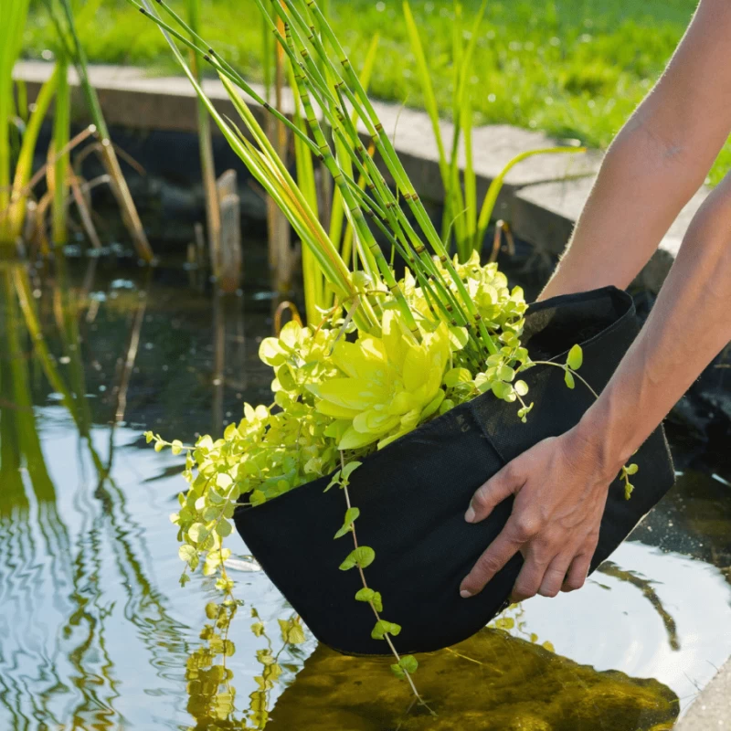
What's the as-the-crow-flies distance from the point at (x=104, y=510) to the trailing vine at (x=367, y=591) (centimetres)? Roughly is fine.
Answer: I'd say 54 cm.
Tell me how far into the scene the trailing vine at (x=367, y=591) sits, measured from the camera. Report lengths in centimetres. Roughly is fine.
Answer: Roughly 123 cm.
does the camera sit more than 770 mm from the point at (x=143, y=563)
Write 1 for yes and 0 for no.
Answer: 1
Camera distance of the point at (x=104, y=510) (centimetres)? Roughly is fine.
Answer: Maybe 169 cm.
